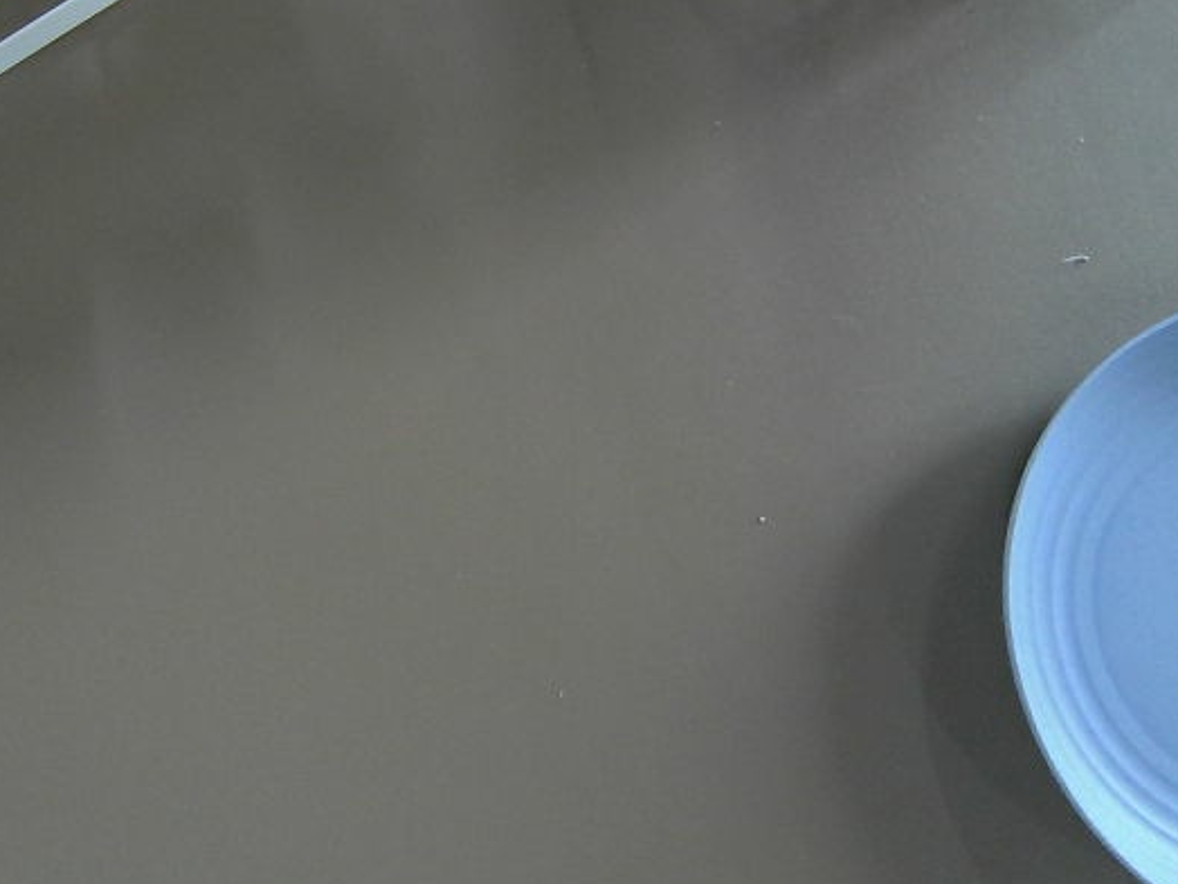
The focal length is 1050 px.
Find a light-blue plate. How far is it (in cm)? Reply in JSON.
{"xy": [1127, 525], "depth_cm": 38.3}
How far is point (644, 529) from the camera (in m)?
0.38
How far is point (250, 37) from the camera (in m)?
0.41
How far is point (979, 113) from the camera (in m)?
0.41
